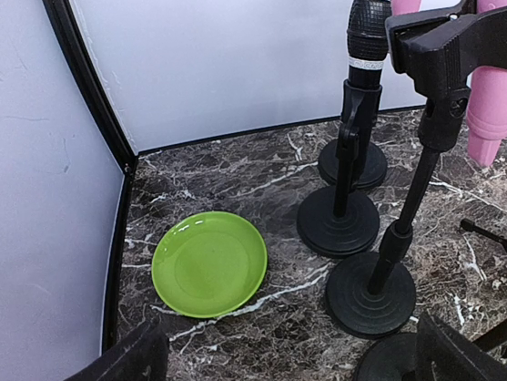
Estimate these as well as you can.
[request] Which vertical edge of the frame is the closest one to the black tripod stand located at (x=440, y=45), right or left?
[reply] right
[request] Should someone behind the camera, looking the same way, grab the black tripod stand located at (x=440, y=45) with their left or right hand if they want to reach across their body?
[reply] left
